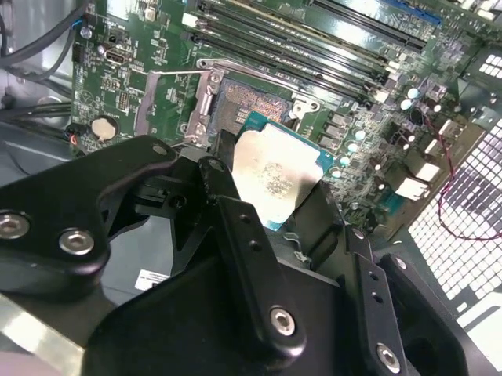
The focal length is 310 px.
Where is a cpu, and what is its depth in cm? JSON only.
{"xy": [274, 176], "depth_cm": 14.5}
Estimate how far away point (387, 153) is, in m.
0.278
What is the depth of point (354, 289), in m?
0.086
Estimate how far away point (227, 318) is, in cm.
6.5
